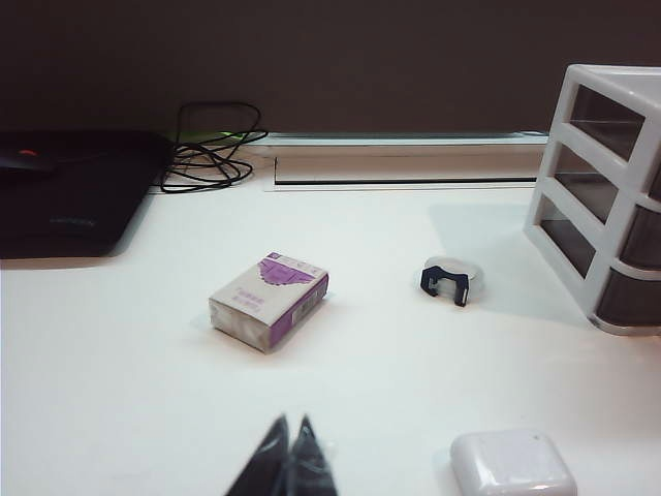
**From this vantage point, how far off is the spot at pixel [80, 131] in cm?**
63.6

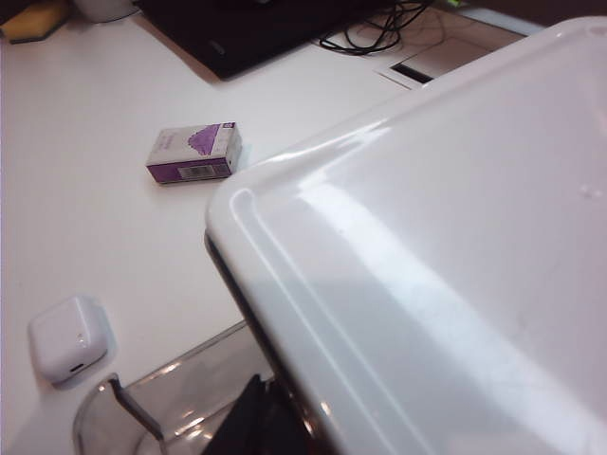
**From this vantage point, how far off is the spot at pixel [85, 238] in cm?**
37.6

